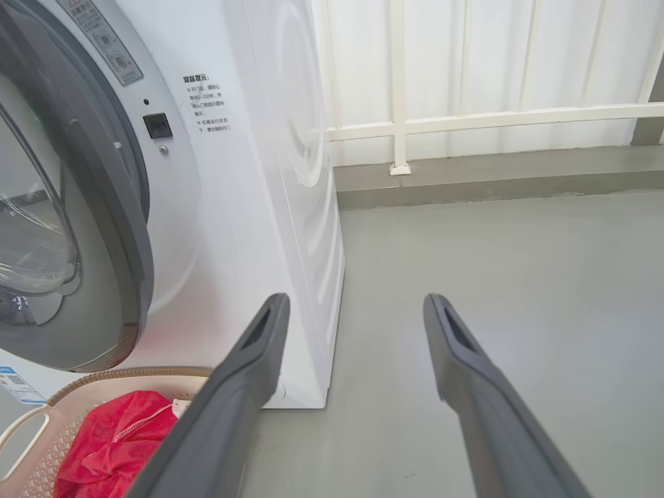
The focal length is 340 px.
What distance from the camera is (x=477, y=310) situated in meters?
0.687

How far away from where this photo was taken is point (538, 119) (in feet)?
3.554

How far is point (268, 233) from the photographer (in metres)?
0.349

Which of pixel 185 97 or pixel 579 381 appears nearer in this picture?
pixel 185 97

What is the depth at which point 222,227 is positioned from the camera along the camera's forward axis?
0.350 meters

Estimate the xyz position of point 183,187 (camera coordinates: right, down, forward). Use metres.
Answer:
(-0.148, -0.061, 0.349)

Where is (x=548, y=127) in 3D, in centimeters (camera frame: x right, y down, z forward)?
(74.2, -41.8, 117.7)

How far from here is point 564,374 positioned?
0.530m

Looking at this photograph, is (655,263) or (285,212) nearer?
(285,212)

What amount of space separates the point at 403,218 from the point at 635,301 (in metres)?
0.612

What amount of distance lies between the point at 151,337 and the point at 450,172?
40.15 inches

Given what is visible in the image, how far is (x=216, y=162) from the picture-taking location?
12.39 inches

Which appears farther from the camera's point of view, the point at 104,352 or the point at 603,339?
the point at 603,339

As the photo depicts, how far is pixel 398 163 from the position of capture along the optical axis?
3.865 ft

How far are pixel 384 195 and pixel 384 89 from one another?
0.339m

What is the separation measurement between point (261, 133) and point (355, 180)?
899mm

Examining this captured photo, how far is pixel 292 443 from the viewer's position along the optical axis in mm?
496
